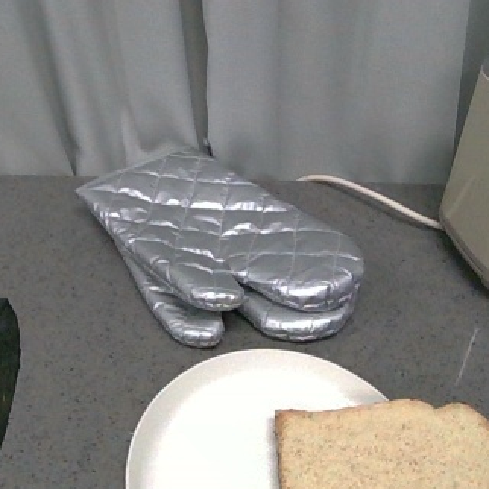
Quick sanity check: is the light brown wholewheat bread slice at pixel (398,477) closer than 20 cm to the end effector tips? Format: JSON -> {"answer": false}
